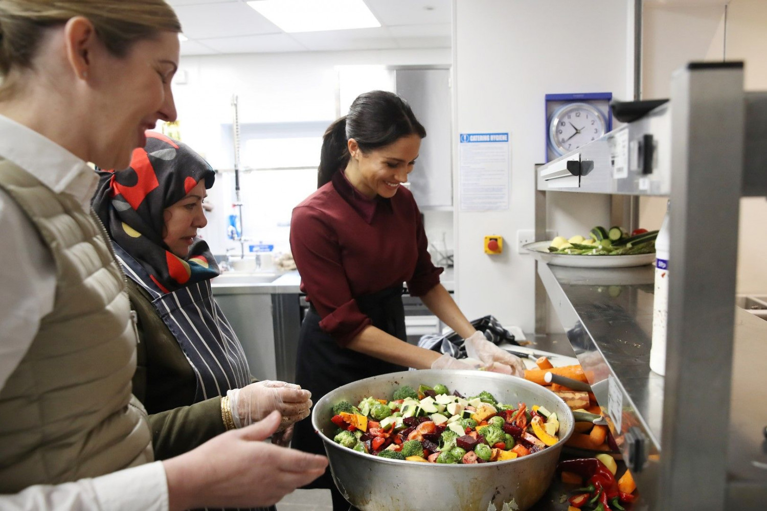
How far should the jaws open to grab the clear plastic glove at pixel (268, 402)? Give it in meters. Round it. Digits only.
0.1
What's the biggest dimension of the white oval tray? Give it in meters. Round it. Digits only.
0.3
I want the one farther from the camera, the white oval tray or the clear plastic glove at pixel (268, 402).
white oval tray
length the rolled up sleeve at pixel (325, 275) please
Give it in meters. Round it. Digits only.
0.4
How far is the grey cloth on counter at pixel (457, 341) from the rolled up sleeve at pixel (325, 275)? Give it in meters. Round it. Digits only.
0.7
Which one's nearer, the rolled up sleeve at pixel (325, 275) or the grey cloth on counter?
rolled up sleeve
